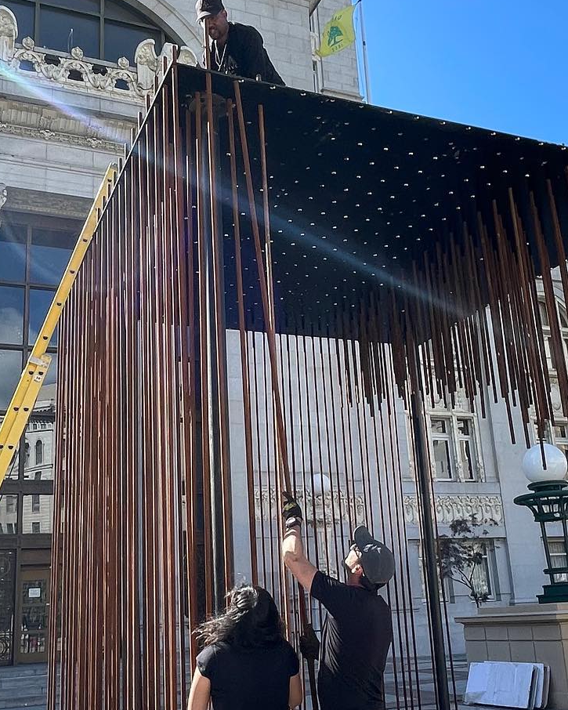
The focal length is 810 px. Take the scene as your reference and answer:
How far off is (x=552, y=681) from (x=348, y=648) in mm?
9119

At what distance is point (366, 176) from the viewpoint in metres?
7.56

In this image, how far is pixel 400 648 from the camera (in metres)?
13.4

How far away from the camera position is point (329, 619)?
509 cm

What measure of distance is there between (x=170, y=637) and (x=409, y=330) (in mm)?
6322

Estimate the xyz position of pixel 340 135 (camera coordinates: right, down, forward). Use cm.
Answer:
(47, -183, 680)

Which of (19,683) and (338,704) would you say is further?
(19,683)

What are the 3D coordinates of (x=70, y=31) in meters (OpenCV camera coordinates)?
(-6.88, -10.38, 26.41)

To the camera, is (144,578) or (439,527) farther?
(439,527)

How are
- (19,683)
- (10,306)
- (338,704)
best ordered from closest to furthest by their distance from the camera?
(338,704)
(19,683)
(10,306)

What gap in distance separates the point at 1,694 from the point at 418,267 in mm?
13307

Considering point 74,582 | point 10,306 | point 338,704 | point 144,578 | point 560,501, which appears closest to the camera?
point 338,704

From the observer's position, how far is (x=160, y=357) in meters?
5.88

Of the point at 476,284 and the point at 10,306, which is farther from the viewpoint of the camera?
the point at 10,306

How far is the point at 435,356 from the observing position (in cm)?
1028

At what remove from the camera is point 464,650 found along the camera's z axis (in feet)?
79.6

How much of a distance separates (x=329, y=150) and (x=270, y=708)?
4.59 metres

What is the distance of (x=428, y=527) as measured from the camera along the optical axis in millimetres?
11789

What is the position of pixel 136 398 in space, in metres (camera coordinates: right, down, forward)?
(-1.18, 0.35, 6.47)

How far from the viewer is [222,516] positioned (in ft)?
17.5

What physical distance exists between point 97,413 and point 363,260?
11.9 ft

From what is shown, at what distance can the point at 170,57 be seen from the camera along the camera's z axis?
5.96 metres

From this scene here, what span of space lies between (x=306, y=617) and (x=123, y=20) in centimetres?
2624
